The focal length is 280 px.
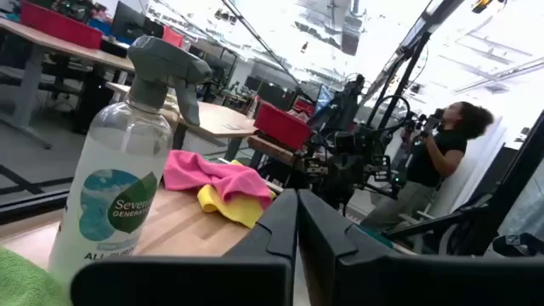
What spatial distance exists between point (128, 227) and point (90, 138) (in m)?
0.09

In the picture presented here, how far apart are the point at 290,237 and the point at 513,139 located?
5.05 meters

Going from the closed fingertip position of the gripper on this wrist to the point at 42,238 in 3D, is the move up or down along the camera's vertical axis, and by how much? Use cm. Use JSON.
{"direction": "down", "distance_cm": 8.2}

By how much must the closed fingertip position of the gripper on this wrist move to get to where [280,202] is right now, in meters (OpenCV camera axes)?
(-0.008, -0.004, -0.020)

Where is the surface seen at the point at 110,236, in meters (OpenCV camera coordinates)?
(-0.148, 0.074, 0.248)

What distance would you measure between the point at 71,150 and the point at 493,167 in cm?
486.9

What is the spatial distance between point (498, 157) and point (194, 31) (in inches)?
219.49

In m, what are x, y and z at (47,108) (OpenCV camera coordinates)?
(-2.647, -0.550, 3.174)

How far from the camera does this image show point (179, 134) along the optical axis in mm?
1751

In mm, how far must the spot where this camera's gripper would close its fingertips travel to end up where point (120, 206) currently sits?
198

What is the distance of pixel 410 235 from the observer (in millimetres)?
710

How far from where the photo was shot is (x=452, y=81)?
4.85m

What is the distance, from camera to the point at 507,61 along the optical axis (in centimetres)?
415.1

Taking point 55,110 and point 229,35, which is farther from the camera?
point 229,35

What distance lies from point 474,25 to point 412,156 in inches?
121.16

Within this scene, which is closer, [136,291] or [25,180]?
[136,291]

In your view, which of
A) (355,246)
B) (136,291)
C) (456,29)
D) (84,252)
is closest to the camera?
(136,291)

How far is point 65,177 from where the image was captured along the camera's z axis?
2.06m

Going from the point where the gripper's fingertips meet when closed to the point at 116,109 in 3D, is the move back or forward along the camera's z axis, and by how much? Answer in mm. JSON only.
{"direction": "forward", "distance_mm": 128}

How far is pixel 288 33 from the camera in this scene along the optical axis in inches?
211.42

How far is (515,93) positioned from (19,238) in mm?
5728

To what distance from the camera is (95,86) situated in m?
2.99

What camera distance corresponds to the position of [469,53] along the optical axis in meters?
4.32

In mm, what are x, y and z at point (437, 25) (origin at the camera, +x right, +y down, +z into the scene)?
(1595, -1266, 2659)

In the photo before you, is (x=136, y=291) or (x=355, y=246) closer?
(x=136, y=291)

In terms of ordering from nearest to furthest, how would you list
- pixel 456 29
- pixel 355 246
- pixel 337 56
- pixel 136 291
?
1. pixel 136 291
2. pixel 355 246
3. pixel 456 29
4. pixel 337 56

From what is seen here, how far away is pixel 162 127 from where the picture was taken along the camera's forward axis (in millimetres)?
254
